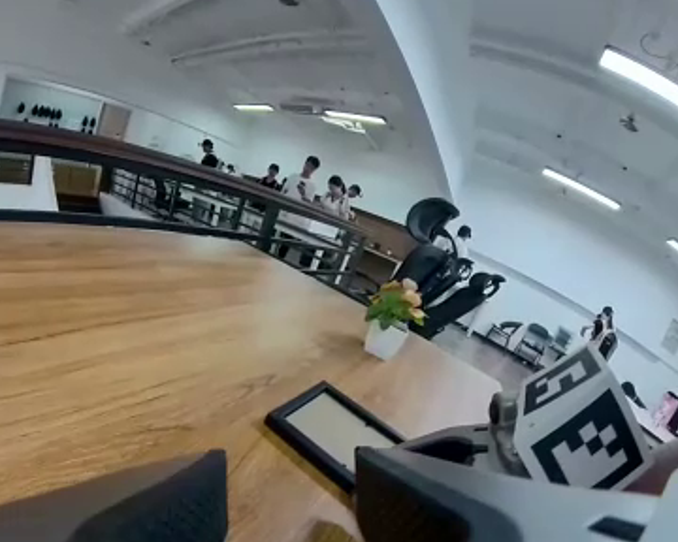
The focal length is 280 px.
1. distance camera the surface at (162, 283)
43.0 centimetres
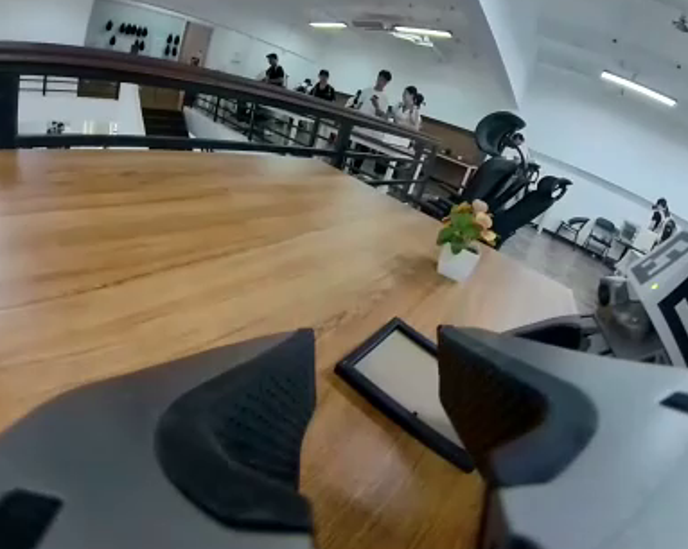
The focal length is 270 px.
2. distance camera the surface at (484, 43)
182.4 centimetres
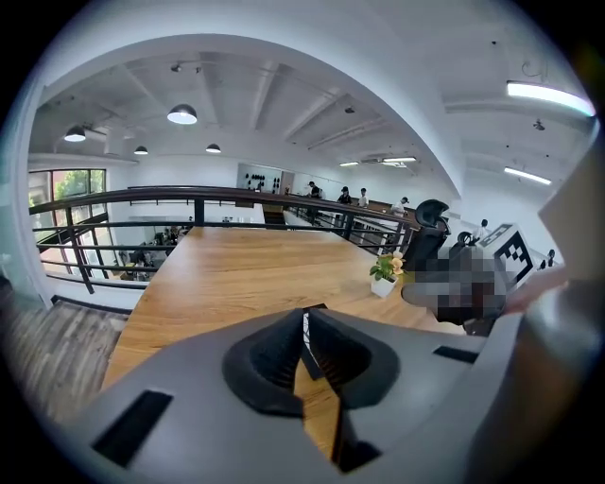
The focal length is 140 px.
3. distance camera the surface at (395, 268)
38.3 centimetres
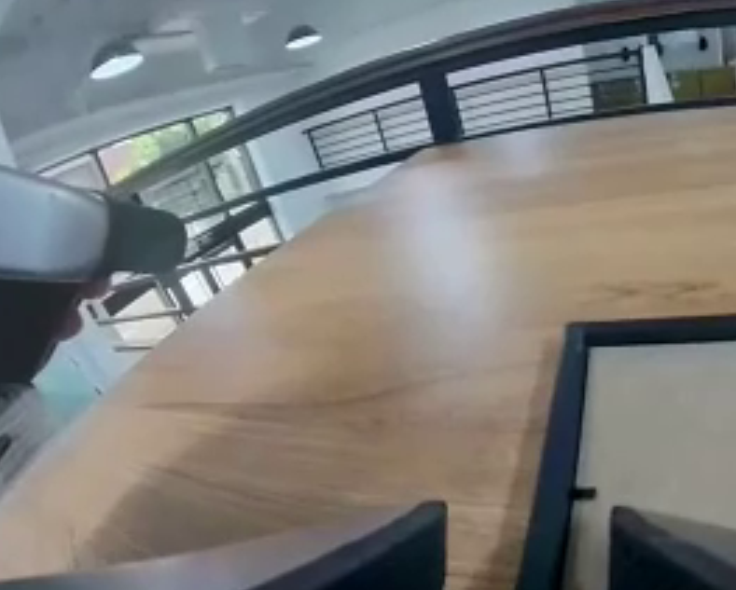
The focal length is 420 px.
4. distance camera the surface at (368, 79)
96.8 centimetres
